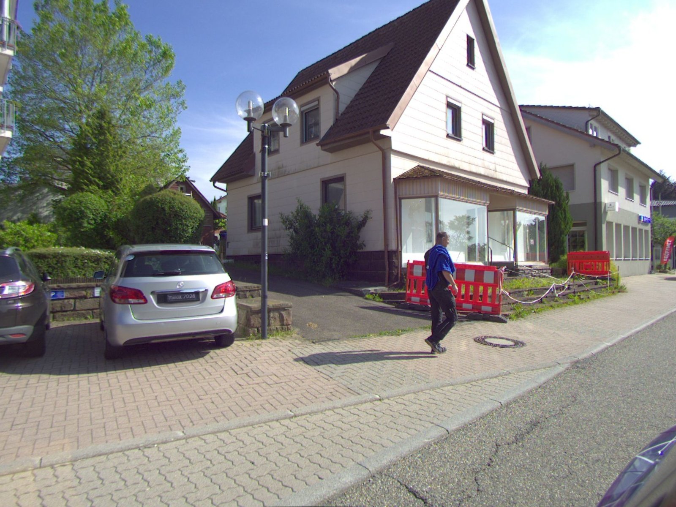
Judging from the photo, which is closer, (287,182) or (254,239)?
(287,182)

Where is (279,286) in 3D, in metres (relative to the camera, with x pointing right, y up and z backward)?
(-1.60, -0.87, -11.42)

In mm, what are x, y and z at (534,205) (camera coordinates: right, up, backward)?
(7299, 1734, -16153)

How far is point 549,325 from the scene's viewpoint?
8648 millimetres

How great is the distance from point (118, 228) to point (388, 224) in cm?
909

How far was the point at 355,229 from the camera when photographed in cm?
1226

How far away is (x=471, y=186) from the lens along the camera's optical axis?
12865 millimetres

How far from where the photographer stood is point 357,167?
41.7ft

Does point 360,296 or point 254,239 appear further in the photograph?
point 254,239

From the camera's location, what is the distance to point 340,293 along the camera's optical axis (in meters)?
11.0

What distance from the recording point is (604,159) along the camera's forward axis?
883 inches

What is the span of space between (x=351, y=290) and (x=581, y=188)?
1775cm

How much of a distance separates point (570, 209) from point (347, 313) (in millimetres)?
15456

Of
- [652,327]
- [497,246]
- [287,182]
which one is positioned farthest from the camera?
[497,246]

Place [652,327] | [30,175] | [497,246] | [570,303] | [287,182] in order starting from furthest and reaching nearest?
[30,175], [497,246], [287,182], [570,303], [652,327]

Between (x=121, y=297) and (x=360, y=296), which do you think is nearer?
(x=121, y=297)

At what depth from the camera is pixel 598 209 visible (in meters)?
22.5

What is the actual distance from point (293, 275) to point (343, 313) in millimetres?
4692

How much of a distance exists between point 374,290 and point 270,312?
179 inches

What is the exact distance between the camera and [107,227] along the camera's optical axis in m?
13.1

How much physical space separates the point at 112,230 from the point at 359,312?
9.48 m

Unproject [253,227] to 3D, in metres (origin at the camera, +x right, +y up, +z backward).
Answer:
(-3.46, 1.01, -16.93)

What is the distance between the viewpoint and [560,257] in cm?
2009
